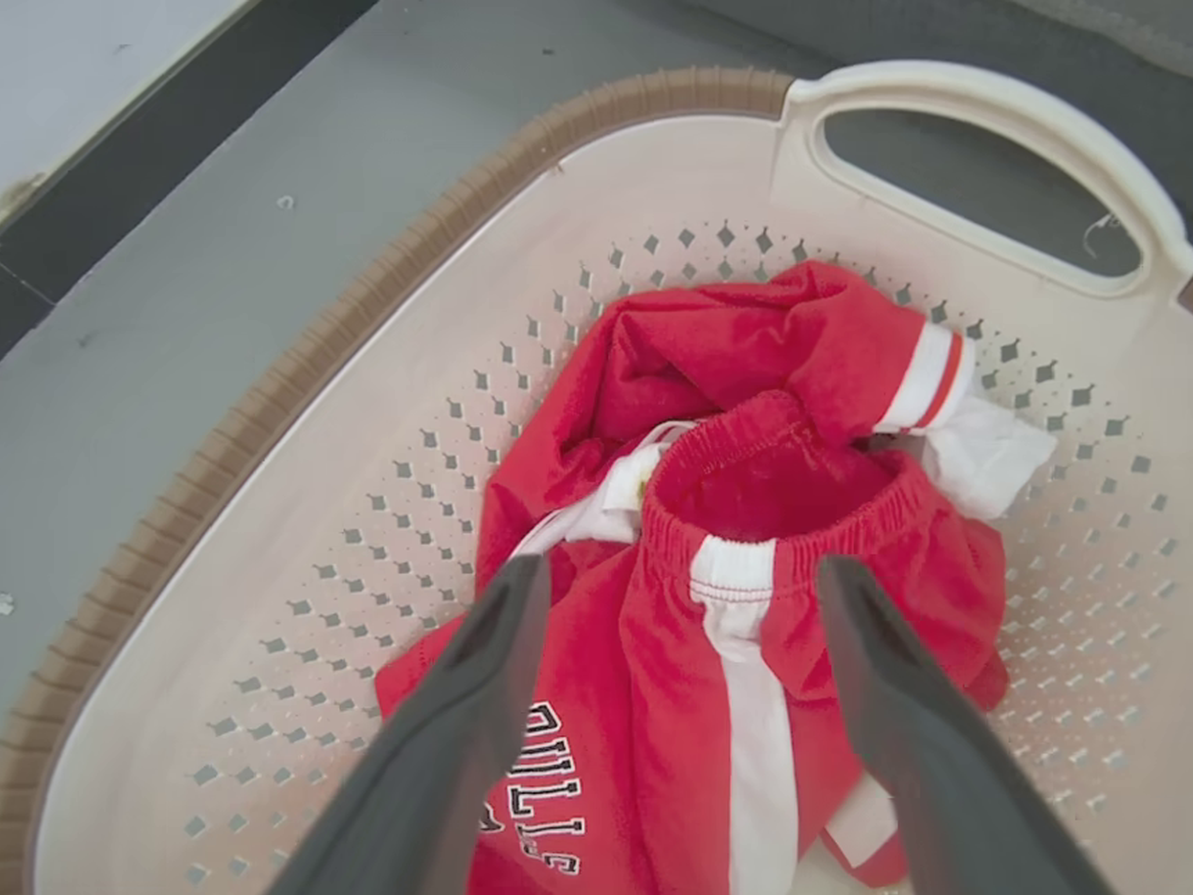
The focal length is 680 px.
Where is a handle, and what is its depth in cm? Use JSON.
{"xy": [971, 94], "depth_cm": 16.0}
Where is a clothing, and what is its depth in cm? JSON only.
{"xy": [689, 475], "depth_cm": 20.4}
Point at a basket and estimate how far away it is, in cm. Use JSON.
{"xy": [190, 725], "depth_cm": 16.2}
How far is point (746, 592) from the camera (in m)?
0.18
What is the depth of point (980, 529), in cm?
22.1
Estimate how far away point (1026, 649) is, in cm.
23.5
